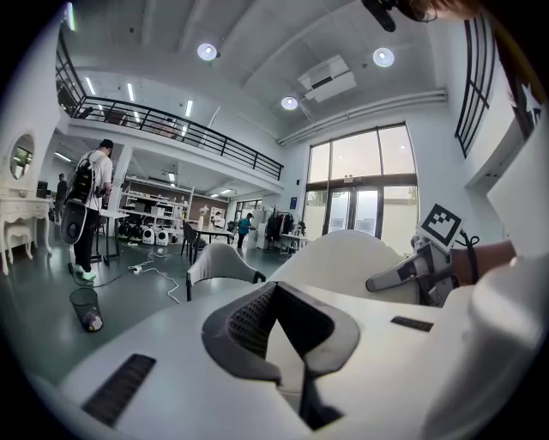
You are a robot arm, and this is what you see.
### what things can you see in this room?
there are people, chairs, tables, a vanity with a mirror, a small bin, shelves, ceiling lights and big windows.

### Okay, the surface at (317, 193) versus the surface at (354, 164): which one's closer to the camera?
The surface at (354, 164)

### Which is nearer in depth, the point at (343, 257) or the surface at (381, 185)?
The point at (343, 257)

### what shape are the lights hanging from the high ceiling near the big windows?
they look round.

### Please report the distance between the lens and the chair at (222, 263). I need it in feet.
3.1 feet

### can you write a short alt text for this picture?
a fisheye view of a bright, high-ceilinged workspace with a balcony, a few people and a gripper in the foreground.

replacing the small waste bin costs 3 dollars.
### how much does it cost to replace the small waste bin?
3 dollars

